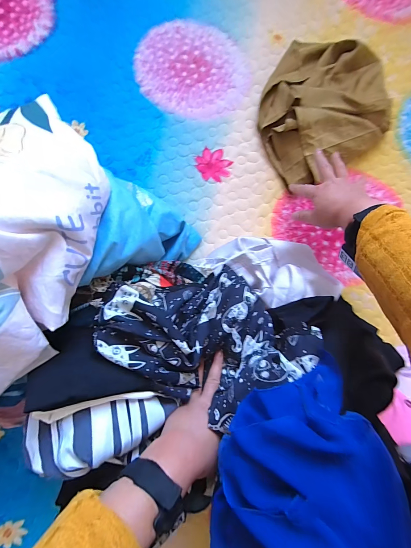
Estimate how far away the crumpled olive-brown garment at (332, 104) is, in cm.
50.3
